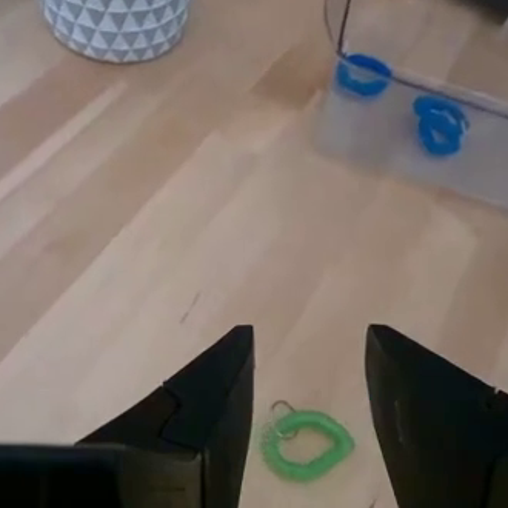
Cutting the print down the middle and keeping only the left piece, would you still have most of the plant pot at pixel 117,20?
Answer: Yes.
Which side edge of the image is the plant pot at pixel 117,20 not close to, left or right?
Answer: Right.
